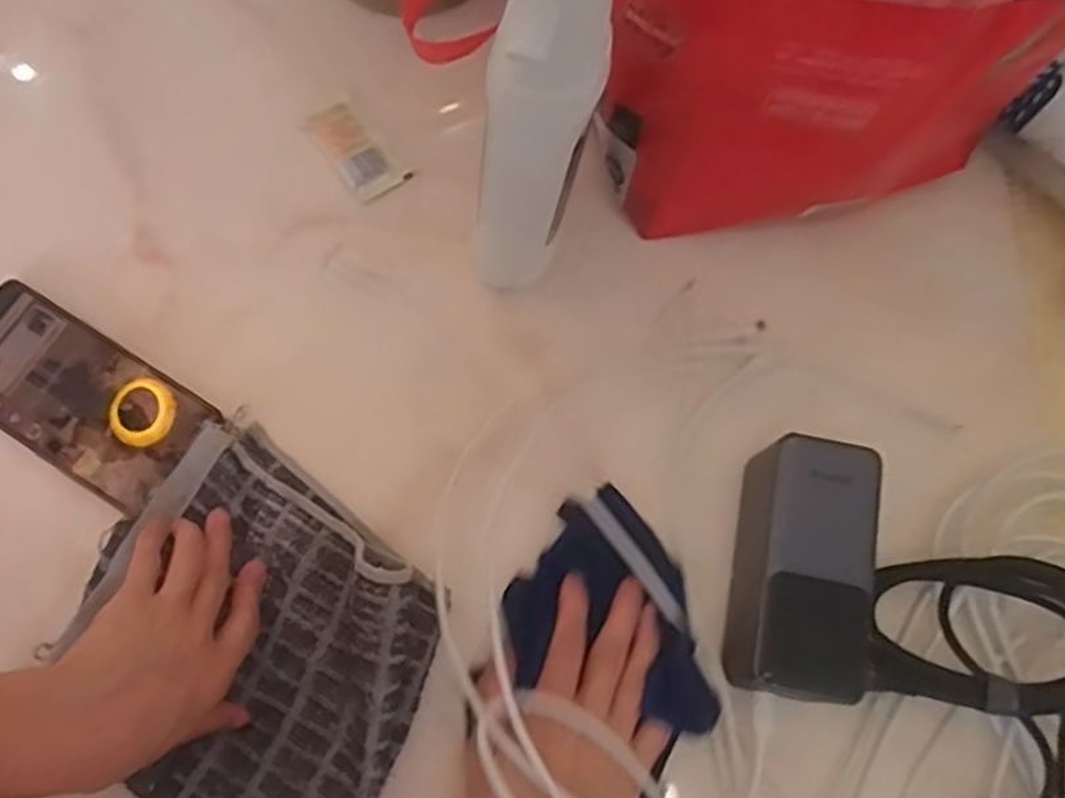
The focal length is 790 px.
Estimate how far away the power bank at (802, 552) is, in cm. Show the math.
Edge pixels: (821, 438), (797, 700)
Physical size ≈ 13.5 cm
Size in the image = √((821 − 797)² + (700 − 438)²) = 263 px
Distance = focal length × physical size ÷ size in the image = 790 × 13.5 ÷ 263 = 40.6 cm
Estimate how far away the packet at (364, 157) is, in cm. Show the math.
Edge pixels: (315, 111), (390, 192)
Physical size ≈ 7.0 cm
Size in the image = √((390 − 315)² + (192 − 111)²) = 110 px
Distance = focal length × physical size ÷ size in the image = 790 × 7.0 ÷ 110 = 50.3 cm
